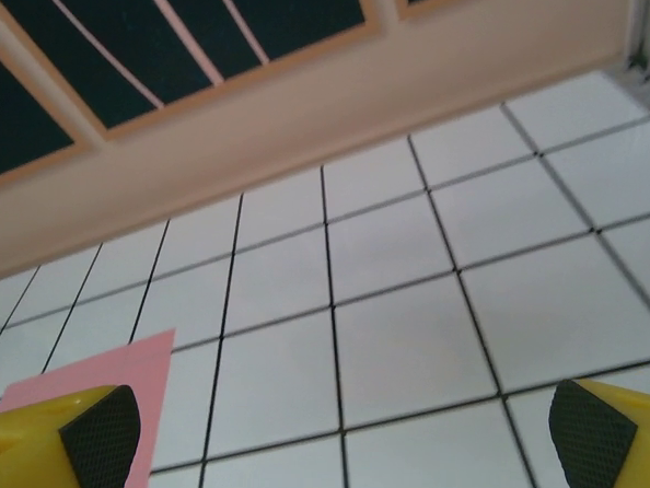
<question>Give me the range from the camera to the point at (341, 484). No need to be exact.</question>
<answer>25 centimetres</answer>
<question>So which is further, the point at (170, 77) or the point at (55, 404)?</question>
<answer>The point at (170, 77)</answer>
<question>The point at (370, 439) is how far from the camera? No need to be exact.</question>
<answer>26 centimetres</answer>
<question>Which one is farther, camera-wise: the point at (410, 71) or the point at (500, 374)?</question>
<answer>The point at (410, 71)</answer>
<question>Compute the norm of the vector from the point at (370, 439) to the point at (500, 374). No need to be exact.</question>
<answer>9 centimetres</answer>
